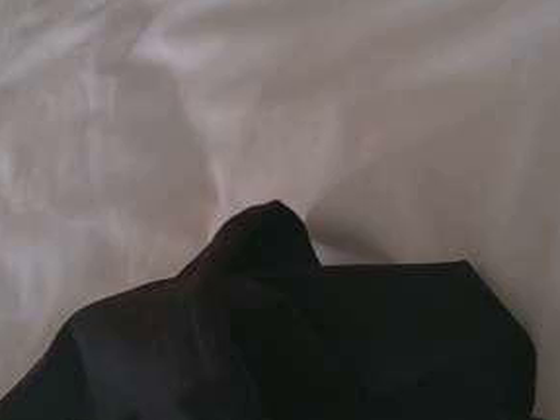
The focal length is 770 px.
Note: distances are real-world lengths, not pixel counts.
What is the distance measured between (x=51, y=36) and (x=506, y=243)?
619 mm

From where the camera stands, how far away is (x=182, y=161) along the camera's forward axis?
1.329 feet

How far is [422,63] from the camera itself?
0.29 metres

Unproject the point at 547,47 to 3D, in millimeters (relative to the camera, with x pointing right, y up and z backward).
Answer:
(86, 52, -248)

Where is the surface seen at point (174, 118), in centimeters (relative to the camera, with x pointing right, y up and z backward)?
(-5.9, 5.1, -43.6)

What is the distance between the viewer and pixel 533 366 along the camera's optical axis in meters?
0.20

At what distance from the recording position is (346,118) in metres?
0.32

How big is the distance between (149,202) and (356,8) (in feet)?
0.48

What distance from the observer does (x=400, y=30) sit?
317mm

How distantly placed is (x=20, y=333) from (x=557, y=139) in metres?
0.33

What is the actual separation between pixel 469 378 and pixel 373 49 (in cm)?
16.9

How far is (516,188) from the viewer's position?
0.750 feet

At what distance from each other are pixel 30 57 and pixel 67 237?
1.227 ft

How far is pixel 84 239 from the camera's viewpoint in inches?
17.14

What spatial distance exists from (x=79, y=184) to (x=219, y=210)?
0.482 ft

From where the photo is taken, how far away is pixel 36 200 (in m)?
0.51

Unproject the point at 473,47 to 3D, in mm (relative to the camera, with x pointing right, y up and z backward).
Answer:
(69, 58, -278)

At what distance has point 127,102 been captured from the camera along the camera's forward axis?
487mm
